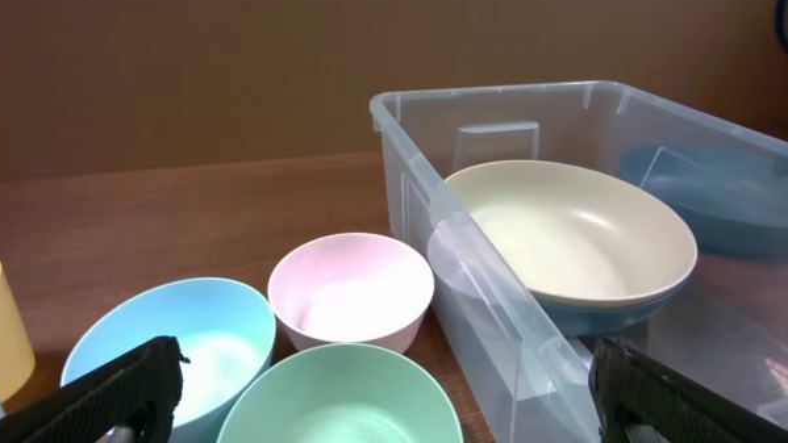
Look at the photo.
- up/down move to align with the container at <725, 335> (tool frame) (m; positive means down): 0.158
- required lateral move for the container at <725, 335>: right
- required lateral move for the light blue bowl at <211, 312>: left
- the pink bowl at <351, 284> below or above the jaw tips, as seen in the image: above
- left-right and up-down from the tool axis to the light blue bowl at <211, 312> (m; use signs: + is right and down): (-0.131, 0.135)
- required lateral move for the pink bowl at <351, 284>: left
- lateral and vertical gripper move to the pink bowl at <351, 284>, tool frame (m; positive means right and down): (-0.032, 0.144)
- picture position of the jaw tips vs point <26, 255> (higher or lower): lower
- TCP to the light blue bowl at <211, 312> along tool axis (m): 0.177
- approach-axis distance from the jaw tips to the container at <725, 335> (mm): 178
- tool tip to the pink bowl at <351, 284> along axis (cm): 22.3
